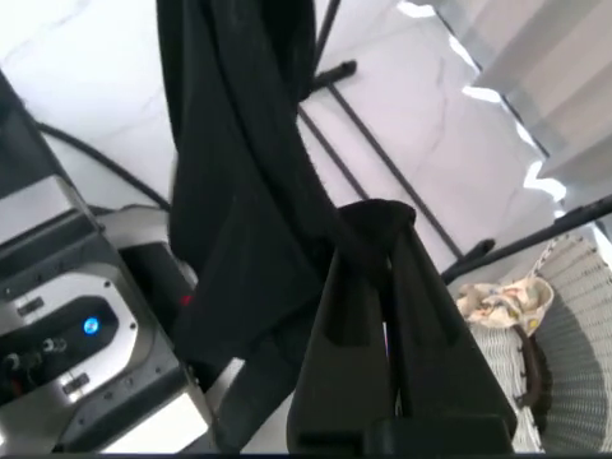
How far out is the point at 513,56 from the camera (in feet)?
4.282

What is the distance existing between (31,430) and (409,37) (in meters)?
1.523

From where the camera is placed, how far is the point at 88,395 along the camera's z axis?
492 millimetres

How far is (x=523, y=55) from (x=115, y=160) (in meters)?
1.272

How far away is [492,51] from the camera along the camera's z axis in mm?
1418

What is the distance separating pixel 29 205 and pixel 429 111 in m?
1.209

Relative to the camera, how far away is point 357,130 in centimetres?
129.5

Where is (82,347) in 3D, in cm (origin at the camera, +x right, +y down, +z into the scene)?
(-26.8, 14.2, 51.5)

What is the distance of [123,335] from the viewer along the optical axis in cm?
50.7

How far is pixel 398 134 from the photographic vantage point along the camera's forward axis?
4.366 ft

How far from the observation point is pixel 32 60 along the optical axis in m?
1.126

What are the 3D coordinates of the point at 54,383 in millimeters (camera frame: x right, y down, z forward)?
(-283, 173, 484)

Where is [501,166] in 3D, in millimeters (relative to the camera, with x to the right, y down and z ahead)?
(680, -219, 1386)

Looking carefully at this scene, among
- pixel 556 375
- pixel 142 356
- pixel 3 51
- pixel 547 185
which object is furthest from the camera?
pixel 547 185

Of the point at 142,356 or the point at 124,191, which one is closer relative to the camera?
the point at 142,356

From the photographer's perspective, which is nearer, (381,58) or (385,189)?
(385,189)

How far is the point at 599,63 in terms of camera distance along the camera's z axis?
3.736 ft

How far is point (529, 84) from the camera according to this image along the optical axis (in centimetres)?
136.3

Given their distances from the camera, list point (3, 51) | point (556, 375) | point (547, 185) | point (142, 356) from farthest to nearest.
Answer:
point (547, 185), point (3, 51), point (556, 375), point (142, 356)

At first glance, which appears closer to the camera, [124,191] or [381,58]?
[124,191]

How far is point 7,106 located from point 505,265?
110.4 centimetres

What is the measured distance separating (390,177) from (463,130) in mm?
363

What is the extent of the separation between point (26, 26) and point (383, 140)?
3.395 feet
